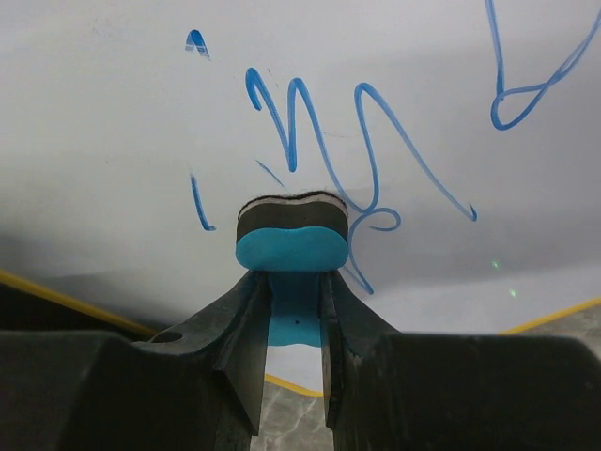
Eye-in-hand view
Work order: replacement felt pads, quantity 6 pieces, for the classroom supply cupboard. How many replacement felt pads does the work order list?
6 pieces

What distance separates the small eraser at (292,246) from the camera?
Approximately 122mm

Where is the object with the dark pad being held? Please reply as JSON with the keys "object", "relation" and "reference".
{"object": "eraser", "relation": "between", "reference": "gripper fingers"}

how far away is the point at (325,237) from the camera in this shot
Approximately 120mm

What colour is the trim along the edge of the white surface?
The trim along the edge is yellow.

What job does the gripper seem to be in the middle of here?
It seems to be wiping marker lines off a whiteboard with an eraser.

